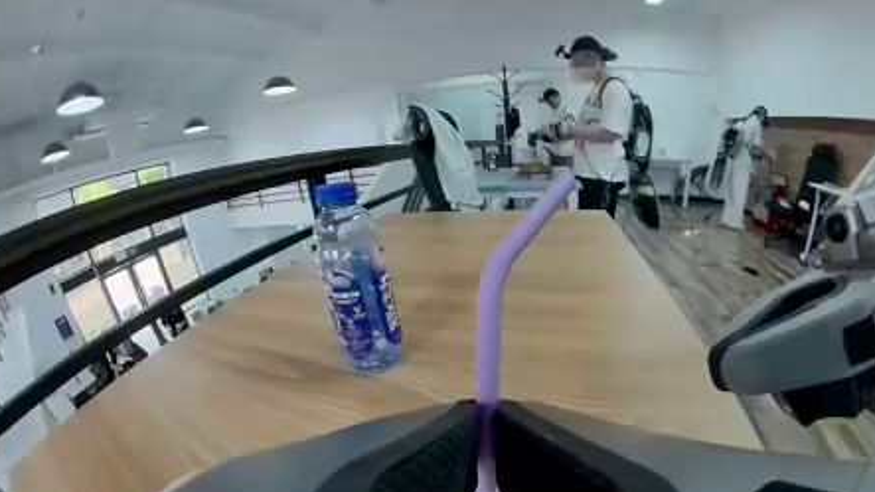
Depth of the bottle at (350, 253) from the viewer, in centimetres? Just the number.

27.9

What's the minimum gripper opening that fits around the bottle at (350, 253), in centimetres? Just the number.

6.6

